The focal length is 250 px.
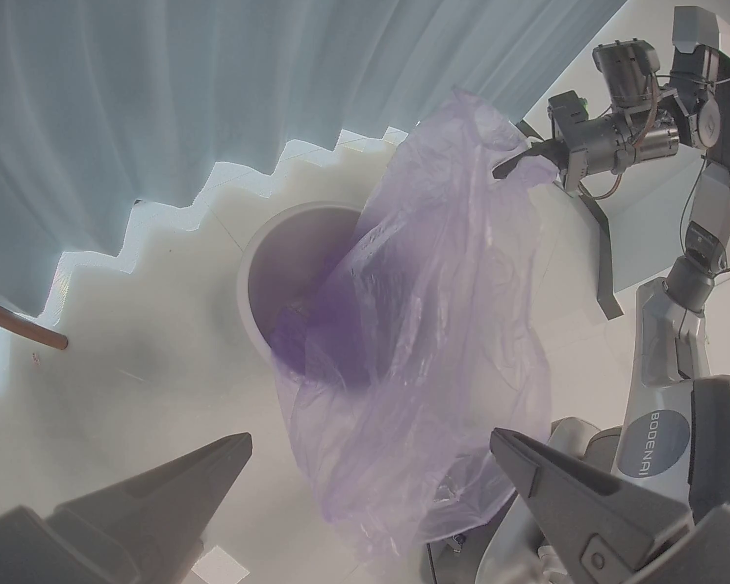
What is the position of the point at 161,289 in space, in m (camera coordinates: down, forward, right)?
(-0.011, 0.395, -0.380)

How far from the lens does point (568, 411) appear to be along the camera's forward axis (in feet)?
2.093

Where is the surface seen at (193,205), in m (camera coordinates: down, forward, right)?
(-0.198, 0.488, -0.381)

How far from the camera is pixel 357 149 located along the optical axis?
760mm

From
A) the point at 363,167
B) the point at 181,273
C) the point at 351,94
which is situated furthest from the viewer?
the point at 363,167

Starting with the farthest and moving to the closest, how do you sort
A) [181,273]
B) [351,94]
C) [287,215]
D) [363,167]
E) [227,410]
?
[363,167] → [351,94] → [181,273] → [227,410] → [287,215]

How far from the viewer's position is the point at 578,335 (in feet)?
2.714

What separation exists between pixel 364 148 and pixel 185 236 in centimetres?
59.8

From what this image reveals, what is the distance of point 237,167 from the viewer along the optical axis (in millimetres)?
573

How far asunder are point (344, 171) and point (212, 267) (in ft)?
1.480

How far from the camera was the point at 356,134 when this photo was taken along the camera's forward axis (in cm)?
79.4

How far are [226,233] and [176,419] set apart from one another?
0.369 m

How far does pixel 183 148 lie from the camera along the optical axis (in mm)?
339

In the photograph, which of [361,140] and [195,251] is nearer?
[195,251]

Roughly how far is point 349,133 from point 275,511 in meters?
1.014

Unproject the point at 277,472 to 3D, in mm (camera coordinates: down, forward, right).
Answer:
(295, 345, -146)

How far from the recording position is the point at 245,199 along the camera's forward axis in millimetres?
542

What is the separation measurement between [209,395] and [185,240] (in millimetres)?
313

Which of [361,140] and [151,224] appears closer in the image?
[151,224]

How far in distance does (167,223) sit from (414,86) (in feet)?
2.610

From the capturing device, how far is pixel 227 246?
479 mm

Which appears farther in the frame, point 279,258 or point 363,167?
point 363,167

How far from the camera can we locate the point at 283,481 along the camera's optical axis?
13.42 inches
